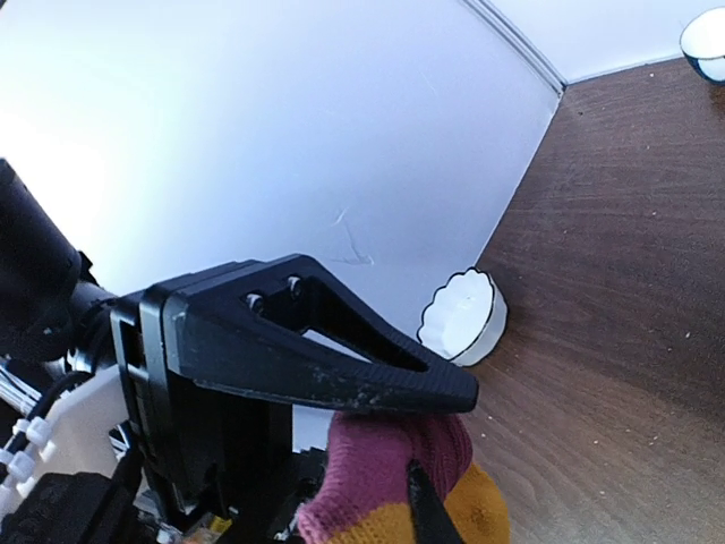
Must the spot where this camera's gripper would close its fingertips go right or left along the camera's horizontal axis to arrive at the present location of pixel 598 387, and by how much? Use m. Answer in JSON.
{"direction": "right", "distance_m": 0.219}

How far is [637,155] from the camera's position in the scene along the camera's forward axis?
395mm

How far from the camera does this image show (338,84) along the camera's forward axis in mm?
542

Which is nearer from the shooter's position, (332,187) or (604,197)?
(604,197)

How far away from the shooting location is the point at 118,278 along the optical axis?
49.3cm

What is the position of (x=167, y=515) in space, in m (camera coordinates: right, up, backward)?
(-0.077, -0.094, -0.112)

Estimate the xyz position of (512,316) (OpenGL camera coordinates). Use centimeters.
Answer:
(18.4, -6.0, -46.4)

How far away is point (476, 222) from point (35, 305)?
62.4 centimetres

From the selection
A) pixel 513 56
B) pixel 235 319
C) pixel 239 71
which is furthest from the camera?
pixel 513 56

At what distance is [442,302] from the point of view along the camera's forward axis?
1.784 ft

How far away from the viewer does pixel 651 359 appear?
275 millimetres

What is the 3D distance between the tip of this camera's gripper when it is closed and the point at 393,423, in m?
0.016

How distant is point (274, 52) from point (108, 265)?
405mm

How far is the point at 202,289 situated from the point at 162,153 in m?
0.500

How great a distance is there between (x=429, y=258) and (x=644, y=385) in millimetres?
405

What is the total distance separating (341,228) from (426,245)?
14.4cm

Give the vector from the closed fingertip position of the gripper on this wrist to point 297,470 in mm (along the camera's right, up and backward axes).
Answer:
(-32, -33, -58)

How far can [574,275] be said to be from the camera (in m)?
0.407

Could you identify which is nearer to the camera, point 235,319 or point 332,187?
point 235,319

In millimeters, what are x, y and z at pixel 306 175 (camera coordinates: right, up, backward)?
(-91, 140, -554)

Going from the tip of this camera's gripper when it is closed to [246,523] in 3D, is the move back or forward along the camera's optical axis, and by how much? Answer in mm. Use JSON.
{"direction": "forward", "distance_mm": 26}

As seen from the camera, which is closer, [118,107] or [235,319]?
[235,319]

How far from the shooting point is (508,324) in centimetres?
46.4

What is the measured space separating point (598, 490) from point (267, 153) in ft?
1.869

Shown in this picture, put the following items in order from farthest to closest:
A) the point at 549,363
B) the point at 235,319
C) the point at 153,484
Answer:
the point at 549,363 > the point at 153,484 > the point at 235,319

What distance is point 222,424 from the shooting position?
0.113 meters

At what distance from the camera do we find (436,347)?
508mm
